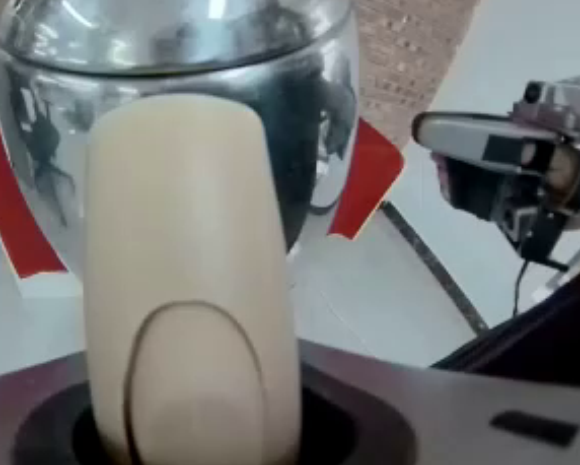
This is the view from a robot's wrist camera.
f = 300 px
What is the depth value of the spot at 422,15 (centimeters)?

The depth is 134.2 centimeters.

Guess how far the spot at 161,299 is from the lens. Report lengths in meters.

I'd estimate 0.063 meters.

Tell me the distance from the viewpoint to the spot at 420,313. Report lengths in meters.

1.617 meters or so.

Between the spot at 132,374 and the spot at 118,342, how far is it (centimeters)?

approx 0.8 centimeters

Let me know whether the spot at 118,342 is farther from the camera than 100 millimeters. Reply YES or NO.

NO

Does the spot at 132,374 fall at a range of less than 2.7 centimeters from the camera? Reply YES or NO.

NO

